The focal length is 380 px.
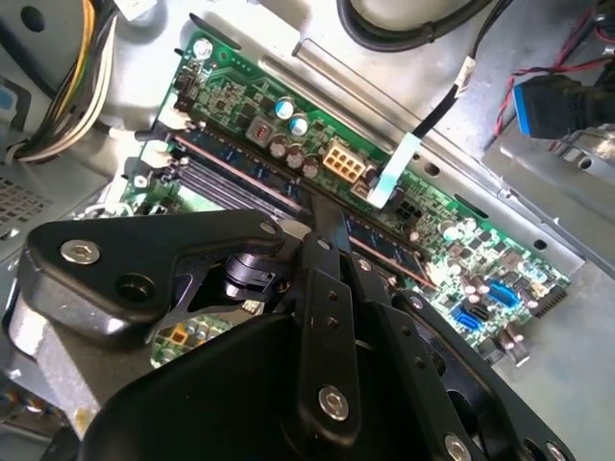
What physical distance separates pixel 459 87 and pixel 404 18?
4.1cm

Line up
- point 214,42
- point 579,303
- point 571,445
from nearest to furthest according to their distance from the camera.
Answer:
1. point 214,42
2. point 571,445
3. point 579,303

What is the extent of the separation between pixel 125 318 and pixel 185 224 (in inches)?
1.45

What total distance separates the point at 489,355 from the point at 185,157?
215 millimetres

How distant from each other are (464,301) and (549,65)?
0.432 feet

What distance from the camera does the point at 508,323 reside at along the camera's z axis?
236 mm

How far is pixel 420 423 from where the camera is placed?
0.066 metres

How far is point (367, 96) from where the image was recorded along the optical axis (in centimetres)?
18.6

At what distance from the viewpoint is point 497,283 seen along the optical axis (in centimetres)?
21.8

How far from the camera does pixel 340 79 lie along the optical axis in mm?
183

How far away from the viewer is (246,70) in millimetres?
169

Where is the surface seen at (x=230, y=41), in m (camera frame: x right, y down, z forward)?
(-0.034, -0.084, 0.168)

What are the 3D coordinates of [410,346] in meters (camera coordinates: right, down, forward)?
(0.023, 0.026, 0.085)

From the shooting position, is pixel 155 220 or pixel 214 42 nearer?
pixel 155 220

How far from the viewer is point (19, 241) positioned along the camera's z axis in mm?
142

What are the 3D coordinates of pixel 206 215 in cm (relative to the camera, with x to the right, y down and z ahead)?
(-2.8, -0.4, 10.5)

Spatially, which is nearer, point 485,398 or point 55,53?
point 485,398

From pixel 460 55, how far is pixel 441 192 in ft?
0.215

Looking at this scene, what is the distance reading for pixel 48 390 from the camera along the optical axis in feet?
0.237

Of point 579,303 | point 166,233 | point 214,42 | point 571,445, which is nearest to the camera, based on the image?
point 166,233

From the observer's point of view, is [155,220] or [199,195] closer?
[155,220]

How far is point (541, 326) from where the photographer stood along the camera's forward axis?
0.228m

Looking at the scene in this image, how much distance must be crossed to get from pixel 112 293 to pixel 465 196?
18.9 cm
